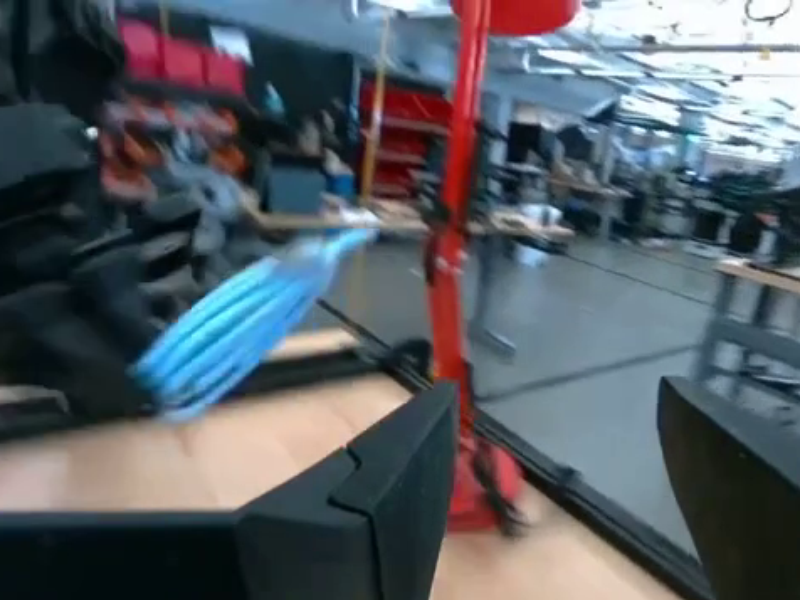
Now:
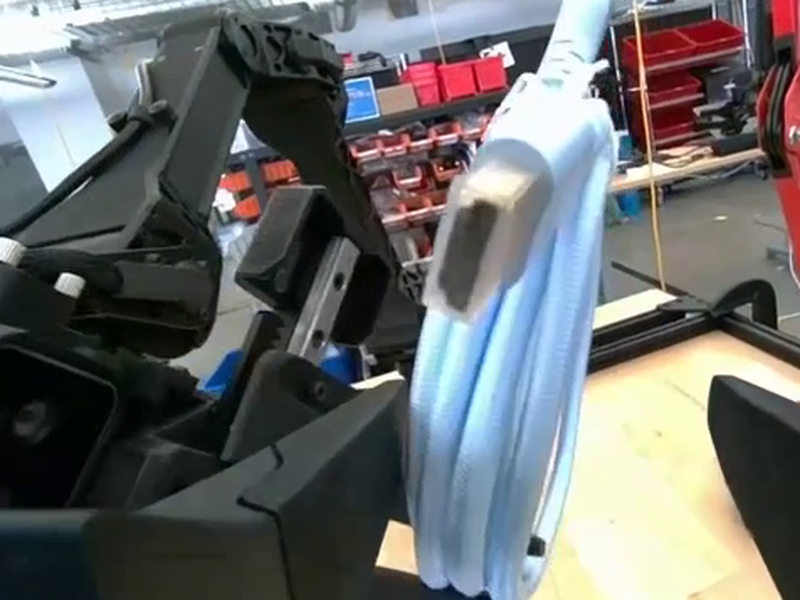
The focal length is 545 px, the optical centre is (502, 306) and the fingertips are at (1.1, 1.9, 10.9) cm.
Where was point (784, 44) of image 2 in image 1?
[444, 210]
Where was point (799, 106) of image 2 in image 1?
[446, 247]
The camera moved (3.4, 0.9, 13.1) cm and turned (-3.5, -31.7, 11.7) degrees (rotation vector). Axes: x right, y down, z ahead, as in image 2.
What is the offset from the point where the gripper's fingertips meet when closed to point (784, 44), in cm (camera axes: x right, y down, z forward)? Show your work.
Same point in image 1: (444, 210)
Lens distortion: small
With the camera's turn undone = (444, 210) rotated by (3.5, 31.7, -11.7) degrees = (737, 146)
Disparity in y = 146 - 44 = 102 px
Pixels from centre = 146 - 306 = -160 px
Depth = (focal length * move down - pixels from centre * move ahead) / disparity = (545 * 0.9 - (-160) * 13.1) / 102 = (490.5 - (-2096)) / 102 = 2586.5 / 102 = 25.4 cm
Right of the camera: about 13.3 cm
Down from the camera: about -12.3 cm
From the fingertips = (right, down, depth) - fingertips = (13.3, -12.3, 25.4) - (1.1, 1.9, 10.9) = (12.2, -14.2, 14.5) cm
If I closed now, would that point be between the fingertips? no
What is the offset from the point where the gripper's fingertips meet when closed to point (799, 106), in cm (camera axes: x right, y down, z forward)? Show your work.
Same point in image 1: (446, 247)
Lens distortion: small
With the camera's turn undone = (446, 247) rotated by (3.5, 31.7, -11.7) degrees = (748, 185)
Disparity in y = 185 - 106 = 79 px
Pixels from centre = 185 - 306 = -121 px
Depth = (focal length * move down - pixels from centre * move ahead) / disparity = (545 * 0.9 - (-121) * 13.1) / 79 = (490.5 - (-1585.1)) / 79 = 2075.6 / 79 = 26.3 cm
Right of the camera: about 14.5 cm
Down from the camera: about -9.7 cm
From the fingertips = (right, down, depth) - fingertips = (14.5, -9.7, 26.3) - (1.1, 1.9, 10.9) = (13.4, -11.6, 15.4) cm
If I closed now, would that point be between the fingertips? no
